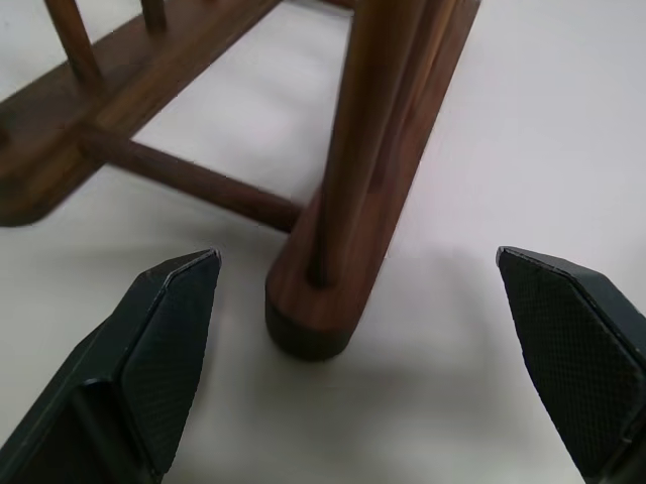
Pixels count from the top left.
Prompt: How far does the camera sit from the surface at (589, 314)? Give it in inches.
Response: 2.6

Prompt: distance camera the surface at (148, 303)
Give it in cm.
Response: 6.8

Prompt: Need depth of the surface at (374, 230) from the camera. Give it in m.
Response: 0.107

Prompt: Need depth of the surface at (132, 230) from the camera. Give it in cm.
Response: 12.3

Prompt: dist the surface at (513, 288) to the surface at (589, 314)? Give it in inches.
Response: 1.1

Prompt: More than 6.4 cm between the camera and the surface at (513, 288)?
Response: yep

